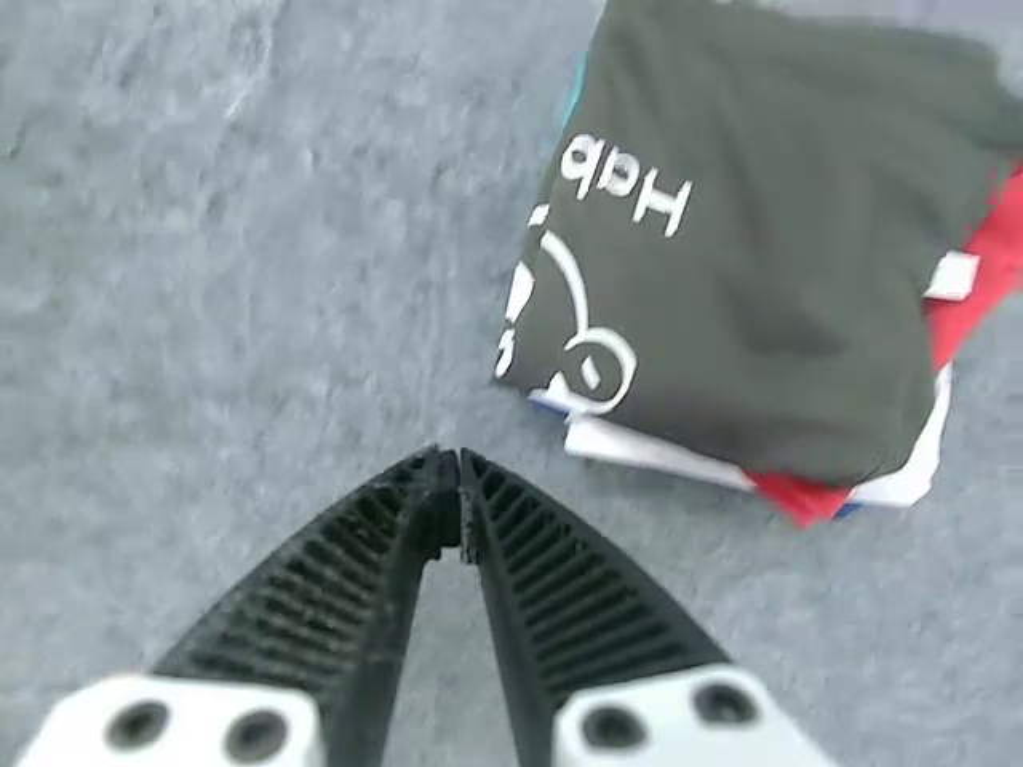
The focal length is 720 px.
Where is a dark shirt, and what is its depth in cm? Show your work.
Position in the image: (800, 210)
Opposite edges: (545, 179), (988, 311)
Apparent span = sqrt((988 - 545)^2 + (311 - 179)^2) = 462 px
True span: about 16.6 cm
Depth = focal length * true span / apparent span = 720 * 16.6 / 462 = 25.9 cm
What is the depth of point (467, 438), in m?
0.297
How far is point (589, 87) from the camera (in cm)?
26.3
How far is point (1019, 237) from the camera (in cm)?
26.3
